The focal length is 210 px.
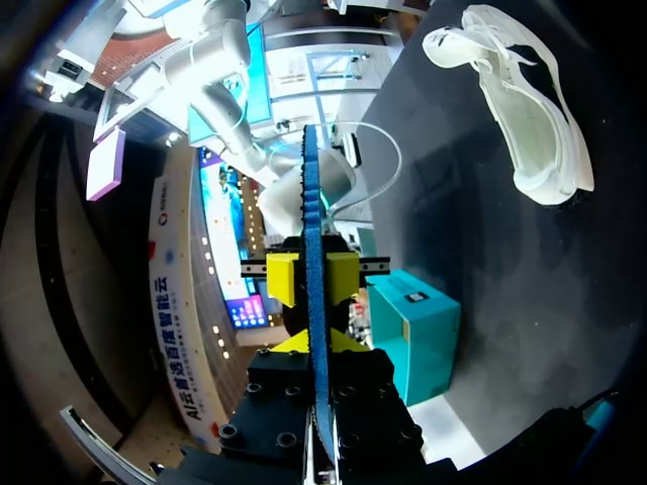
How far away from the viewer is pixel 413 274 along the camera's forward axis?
646mm

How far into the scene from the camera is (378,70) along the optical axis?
171.3 cm

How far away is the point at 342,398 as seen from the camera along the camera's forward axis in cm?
6.3

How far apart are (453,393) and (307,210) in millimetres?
640

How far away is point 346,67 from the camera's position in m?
2.353

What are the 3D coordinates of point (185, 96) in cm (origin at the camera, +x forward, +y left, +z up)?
(29.9, 29.0, 32.2)

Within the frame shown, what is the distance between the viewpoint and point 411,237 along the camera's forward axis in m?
0.623

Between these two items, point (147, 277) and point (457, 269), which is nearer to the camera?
point (457, 269)

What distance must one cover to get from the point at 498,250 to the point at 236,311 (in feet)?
24.608

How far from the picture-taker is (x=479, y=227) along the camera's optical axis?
315 millimetres

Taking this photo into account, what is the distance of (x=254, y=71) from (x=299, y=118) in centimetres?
299.5

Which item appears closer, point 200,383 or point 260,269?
point 260,269

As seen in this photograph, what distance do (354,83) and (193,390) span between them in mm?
7867

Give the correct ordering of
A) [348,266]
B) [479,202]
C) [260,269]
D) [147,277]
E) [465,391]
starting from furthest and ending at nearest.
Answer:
[147,277] → [465,391] → [479,202] → [260,269] → [348,266]

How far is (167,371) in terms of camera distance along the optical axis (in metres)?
4.007

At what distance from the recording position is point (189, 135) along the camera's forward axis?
4.015ft

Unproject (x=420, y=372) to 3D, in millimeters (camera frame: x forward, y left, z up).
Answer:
(409, -234, -298)

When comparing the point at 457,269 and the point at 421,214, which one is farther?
the point at 421,214

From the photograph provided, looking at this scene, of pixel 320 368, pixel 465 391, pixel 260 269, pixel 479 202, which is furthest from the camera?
pixel 465 391

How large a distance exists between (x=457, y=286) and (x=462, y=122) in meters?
0.347

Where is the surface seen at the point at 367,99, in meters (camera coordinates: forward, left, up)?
(2.213, -0.582, 1.890)

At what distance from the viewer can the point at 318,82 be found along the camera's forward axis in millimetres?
2629

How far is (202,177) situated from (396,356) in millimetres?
7019
